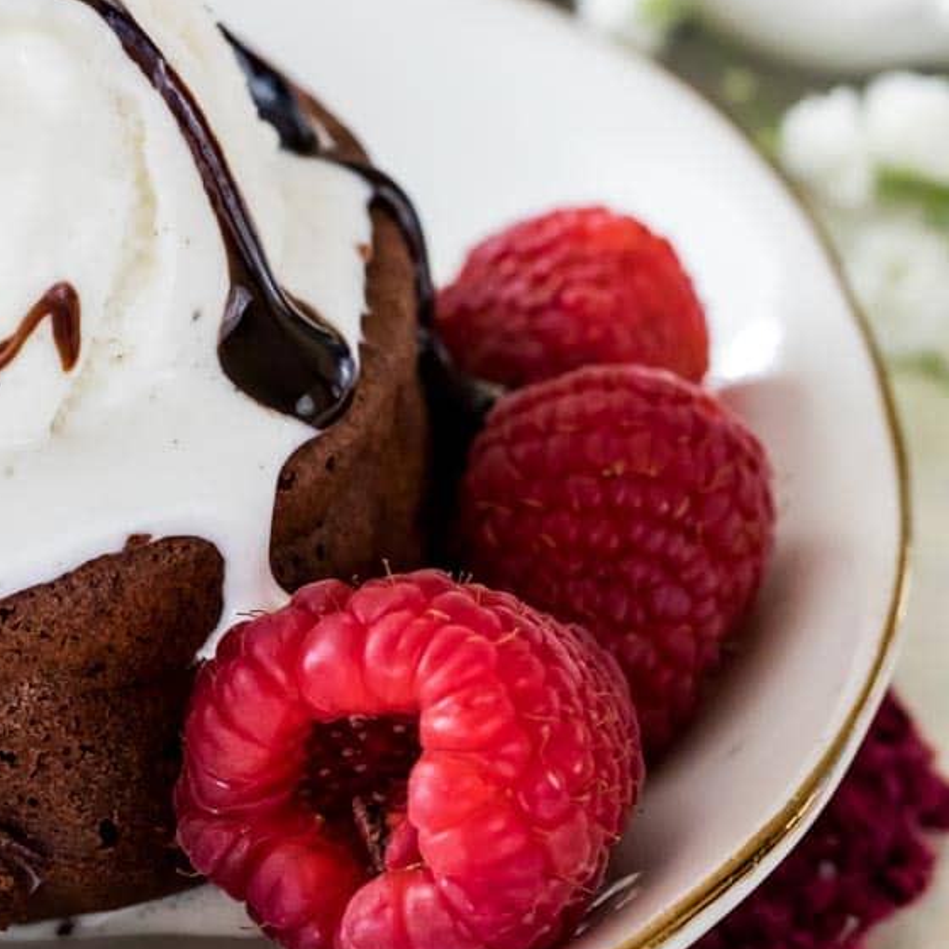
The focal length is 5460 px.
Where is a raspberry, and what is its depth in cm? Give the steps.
Pixel: (410, 782)
Edges: (185, 776), (636, 782)
Apparent size = sqrt((636 - 185)**2 + (782 - 776)**2) = 451 px
Real size ~ 2.6 cm
Distance = focal length * real size / apparent size = 5460 * 2.6 / 451 = 31.5 cm
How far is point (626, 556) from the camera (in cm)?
33.8
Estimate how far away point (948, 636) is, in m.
0.372
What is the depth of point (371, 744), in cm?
32.6
